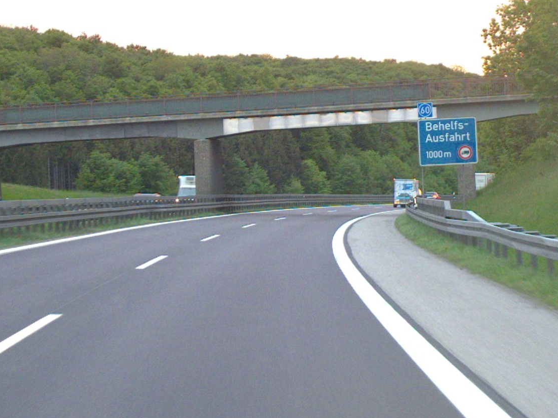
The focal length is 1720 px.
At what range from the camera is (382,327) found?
61.5 ft

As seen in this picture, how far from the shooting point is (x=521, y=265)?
97.6 feet

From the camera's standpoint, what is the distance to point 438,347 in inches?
644

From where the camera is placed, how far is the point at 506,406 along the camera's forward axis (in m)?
12.1

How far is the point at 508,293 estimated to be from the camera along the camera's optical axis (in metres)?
24.2

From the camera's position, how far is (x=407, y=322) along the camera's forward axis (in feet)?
63.0

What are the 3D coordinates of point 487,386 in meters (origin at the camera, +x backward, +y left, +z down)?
(-13.23, -1.60, 1.35)

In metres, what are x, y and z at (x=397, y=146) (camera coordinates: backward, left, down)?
(-73.95, -5.08, -2.68)

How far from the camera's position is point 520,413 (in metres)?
11.8

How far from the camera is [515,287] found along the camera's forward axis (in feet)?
83.2

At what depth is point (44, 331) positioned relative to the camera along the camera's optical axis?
17.8 metres

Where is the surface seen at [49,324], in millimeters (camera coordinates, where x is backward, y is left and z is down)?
(-18467, 2471, 1228)
